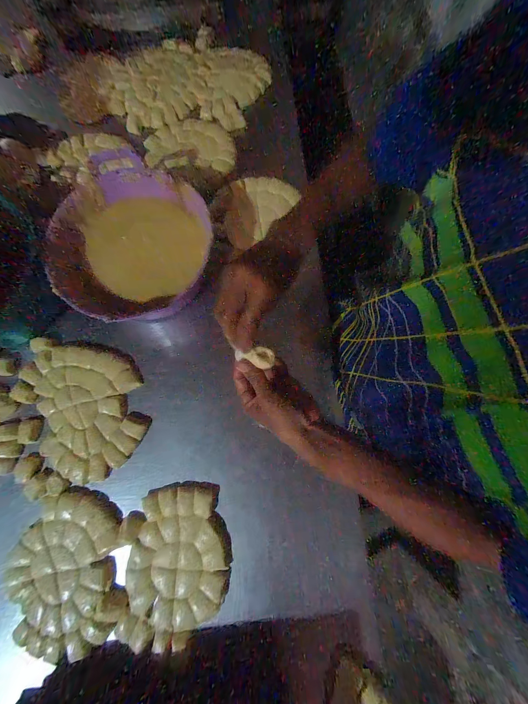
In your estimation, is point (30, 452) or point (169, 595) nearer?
point (169, 595)

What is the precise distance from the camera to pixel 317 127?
47.7 cm

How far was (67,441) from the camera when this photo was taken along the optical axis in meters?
0.469

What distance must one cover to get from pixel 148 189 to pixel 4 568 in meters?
0.719

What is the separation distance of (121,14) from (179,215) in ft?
1.716

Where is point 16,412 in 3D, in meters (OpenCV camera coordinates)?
(-0.466, 0.115, 0.484)

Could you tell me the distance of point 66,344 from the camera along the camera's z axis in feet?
1.665

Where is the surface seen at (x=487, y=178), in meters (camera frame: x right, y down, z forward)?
(0.199, -0.155, 0.230)

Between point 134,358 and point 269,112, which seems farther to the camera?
point 269,112

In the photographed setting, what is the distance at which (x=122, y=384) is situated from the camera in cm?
49.8

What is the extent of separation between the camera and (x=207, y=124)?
611mm

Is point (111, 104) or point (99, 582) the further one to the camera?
point (111, 104)

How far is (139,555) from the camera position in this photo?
0.430 m

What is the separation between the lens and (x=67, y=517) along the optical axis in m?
0.449

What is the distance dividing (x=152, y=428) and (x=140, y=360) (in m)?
0.137

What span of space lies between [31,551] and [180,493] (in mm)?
266

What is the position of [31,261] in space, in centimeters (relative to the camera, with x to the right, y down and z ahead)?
(-43.2, -16.8, 47.8)

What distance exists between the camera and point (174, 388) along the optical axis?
0.502 metres

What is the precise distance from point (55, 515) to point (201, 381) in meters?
0.336

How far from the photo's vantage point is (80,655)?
0.401 m

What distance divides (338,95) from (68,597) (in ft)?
3.079
